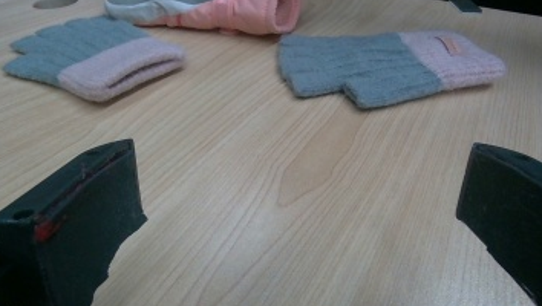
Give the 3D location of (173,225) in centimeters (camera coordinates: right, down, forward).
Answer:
(-4.5, 3.3, 15.3)

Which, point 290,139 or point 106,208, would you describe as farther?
point 290,139

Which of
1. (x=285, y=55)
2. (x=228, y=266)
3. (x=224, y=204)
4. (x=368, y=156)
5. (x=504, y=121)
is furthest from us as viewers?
(x=285, y=55)

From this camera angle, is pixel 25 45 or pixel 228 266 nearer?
pixel 228 266

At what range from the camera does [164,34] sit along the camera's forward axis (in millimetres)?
318

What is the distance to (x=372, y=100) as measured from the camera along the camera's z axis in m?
0.222

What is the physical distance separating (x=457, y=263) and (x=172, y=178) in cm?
13.9

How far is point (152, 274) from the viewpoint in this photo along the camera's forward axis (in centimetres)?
13.6

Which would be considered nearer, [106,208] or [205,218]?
[106,208]

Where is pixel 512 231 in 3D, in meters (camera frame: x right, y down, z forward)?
(0.054, 0.018, 0.076)

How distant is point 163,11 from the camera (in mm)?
310

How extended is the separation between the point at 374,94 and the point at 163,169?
0.476ft

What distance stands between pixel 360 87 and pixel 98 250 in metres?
0.198

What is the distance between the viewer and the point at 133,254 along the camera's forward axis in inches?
5.59

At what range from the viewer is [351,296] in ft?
0.427

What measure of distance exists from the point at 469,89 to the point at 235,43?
0.646ft

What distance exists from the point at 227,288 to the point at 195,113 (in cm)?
12.2

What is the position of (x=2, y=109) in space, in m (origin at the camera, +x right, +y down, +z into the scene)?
(-0.183, -0.030, 0.222)

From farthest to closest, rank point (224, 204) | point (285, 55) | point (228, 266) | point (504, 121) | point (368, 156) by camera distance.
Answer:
point (285, 55)
point (504, 121)
point (368, 156)
point (224, 204)
point (228, 266)

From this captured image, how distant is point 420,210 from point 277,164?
75 mm

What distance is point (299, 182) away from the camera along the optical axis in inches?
6.85

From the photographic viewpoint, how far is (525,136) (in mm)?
206

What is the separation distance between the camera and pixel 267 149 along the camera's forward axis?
194 millimetres
